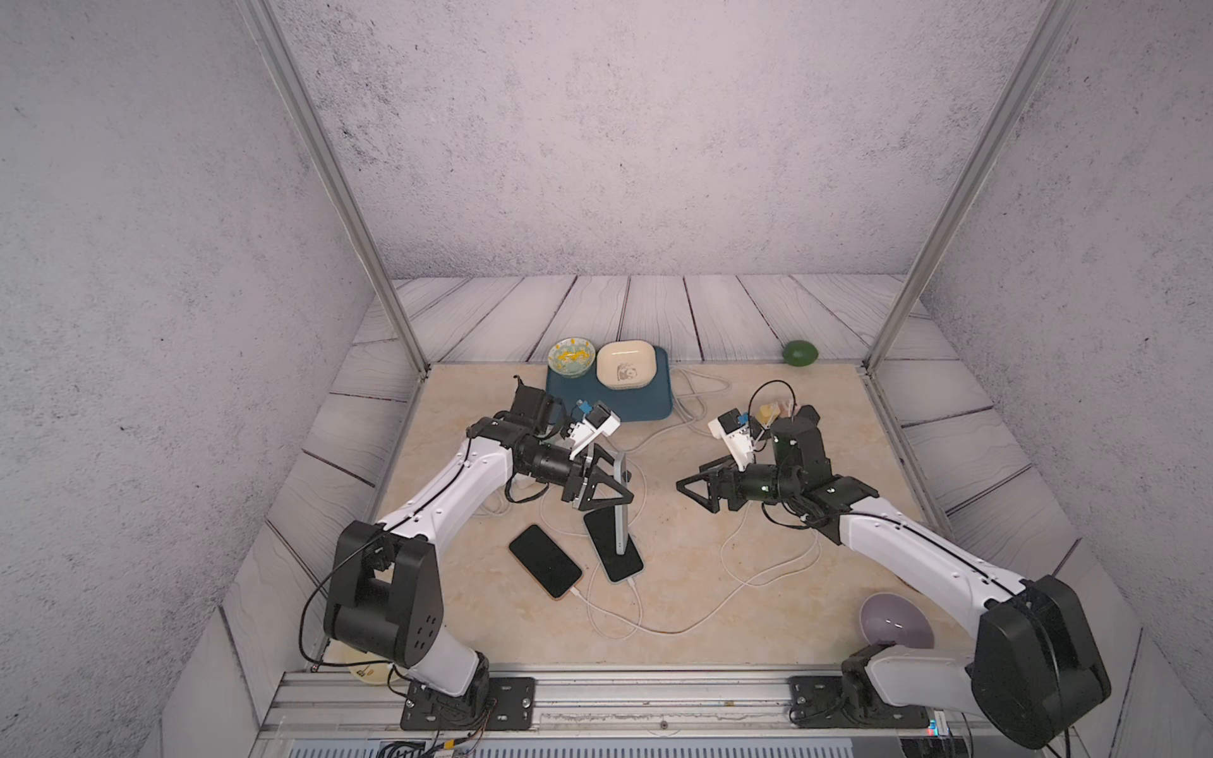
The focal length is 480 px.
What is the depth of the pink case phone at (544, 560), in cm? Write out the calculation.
True size ≈ 15.4 cm
Edge pixels: (516, 533), (572, 588)
Apparent size = √((572 - 516)² + (588 - 533)²) = 78 px
Depth = focal length × true size / apparent size = 480 × 15.4 / 78 = 94.8 cm
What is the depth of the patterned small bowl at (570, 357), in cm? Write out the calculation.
True size ≈ 11.9 cm
Edge pixels: (546, 357), (594, 357)
Apparent size = 594 - 546 = 48 px
Depth = focal length × true size / apparent size = 480 × 11.9 / 48 = 119.0 cm
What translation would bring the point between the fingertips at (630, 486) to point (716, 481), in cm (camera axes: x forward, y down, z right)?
-3.4, -1.4, 12.5
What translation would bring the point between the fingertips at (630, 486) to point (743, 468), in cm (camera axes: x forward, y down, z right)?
-0.9, -3.0, 17.3
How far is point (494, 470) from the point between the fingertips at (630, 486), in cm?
23.4
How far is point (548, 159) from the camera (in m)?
0.891
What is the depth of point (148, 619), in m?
0.550
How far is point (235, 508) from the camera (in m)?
0.669
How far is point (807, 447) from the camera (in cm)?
64.0
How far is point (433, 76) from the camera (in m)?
0.787
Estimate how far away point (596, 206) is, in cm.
95.8
